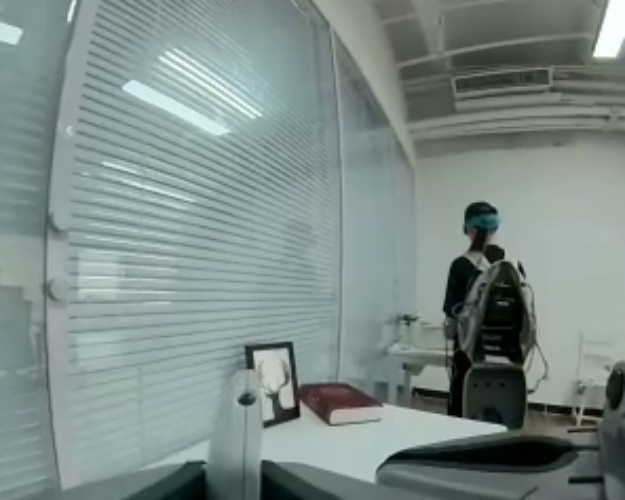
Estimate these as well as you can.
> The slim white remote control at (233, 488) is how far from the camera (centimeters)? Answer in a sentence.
The slim white remote control at (233, 488) sits 7.1 centimeters from the camera.
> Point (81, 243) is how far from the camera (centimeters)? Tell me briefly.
Point (81, 243) sits 39.9 centimeters from the camera.
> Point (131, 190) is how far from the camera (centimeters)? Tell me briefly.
Point (131, 190) sits 49.4 centimeters from the camera.
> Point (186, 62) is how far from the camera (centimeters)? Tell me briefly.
Point (186, 62) sits 64.0 centimeters from the camera.
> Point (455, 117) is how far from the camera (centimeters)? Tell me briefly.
Point (455, 117) sits 318.8 centimeters from the camera.
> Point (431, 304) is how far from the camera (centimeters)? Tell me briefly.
Point (431, 304) sits 317.1 centimeters from the camera.
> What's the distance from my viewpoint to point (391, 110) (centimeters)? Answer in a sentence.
Relative to the camera, point (391, 110) sits at a depth of 264.1 centimeters.
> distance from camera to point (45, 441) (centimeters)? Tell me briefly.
The depth at point (45, 441) is 29.4 centimeters.
